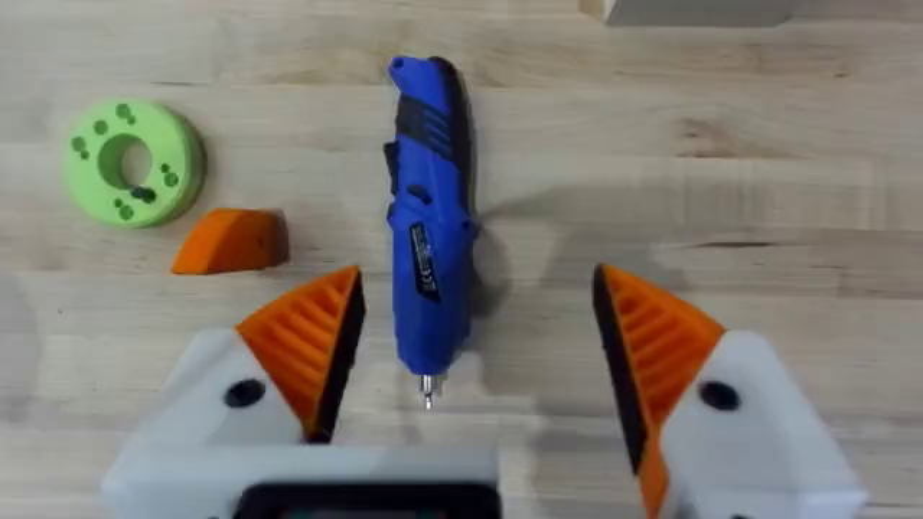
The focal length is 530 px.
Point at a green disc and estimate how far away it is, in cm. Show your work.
Pixel: (123, 123)
Edges: (67, 163), (201, 163)
Apparent size = 201 - 67 = 134 px
Physical size ≈ 8.8 cm
Depth = focal length × physical size / apparent size = 530 × 8.8 / 134 = 34.8 cm
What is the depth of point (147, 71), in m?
0.375
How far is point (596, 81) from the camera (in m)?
0.360
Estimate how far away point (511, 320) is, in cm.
36.5
